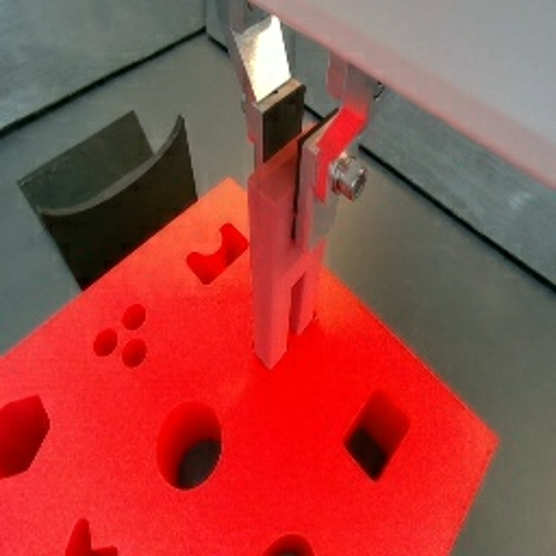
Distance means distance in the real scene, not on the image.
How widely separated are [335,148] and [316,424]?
0.396 feet

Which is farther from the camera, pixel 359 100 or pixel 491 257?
pixel 491 257

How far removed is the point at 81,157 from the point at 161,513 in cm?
26.9

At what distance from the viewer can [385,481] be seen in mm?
171

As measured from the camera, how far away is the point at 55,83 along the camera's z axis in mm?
413

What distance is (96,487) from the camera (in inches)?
6.67

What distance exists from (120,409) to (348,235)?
21.8 cm

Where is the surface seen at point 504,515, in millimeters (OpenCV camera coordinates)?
(144, 109, 207)

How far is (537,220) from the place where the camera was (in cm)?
28.8

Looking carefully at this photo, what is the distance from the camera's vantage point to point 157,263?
237 mm

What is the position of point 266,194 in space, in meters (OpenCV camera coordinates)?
(-0.002, -0.023, 0.120)

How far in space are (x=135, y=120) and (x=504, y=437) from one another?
38.0cm

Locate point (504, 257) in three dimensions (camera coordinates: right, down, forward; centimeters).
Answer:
(20.9, -1.5, 30.2)

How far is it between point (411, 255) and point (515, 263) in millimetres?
92

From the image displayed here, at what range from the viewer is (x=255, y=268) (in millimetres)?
152

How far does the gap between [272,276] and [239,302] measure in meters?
0.079

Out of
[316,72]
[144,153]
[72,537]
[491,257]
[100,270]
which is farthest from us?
[316,72]

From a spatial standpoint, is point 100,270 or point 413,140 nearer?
point 100,270

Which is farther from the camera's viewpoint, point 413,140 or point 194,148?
point 194,148

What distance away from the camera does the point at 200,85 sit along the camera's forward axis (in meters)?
0.438

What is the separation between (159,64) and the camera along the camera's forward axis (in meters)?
0.465

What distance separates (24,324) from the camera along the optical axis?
272 mm

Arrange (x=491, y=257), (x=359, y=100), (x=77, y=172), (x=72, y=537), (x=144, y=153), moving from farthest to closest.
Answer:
(x=144, y=153) > (x=77, y=172) > (x=491, y=257) > (x=72, y=537) > (x=359, y=100)
